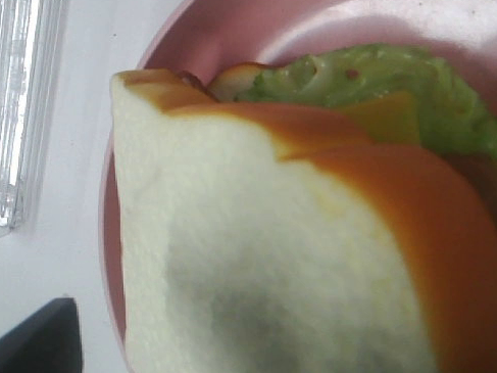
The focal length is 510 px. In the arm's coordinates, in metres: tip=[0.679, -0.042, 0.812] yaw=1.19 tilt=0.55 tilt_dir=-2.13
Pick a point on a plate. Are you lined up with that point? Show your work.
Plate: at (495, 21)
Where the gripper would land: (338, 241)
Offset right in the picture ≈ 0.039 m
Offset up in the picture ≈ 0.072 m
Picture right, in the arm's axes = (cos(yaw), sin(yaw)) = (cos(1.19), sin(1.19)) = (0.372, 0.928)
Picture up, in the arm's axes = (-sin(yaw), cos(yaw)) = (-0.928, 0.372)
Move = offset right × picture right + offset up × picture up = 0.039 × (0.372, 0.928) + 0.072 × (-0.928, 0.372) = (-0.052, 0.063) m
Target = tip + move = (0.679, -0.042) + (-0.052, 0.063) = (0.627, 0.021) m
Length of the move = √((-0.052)² + 0.063²) = 0.082 m
Lined up (within 0.02 m)? 0.082 ≥ 0.02, so no
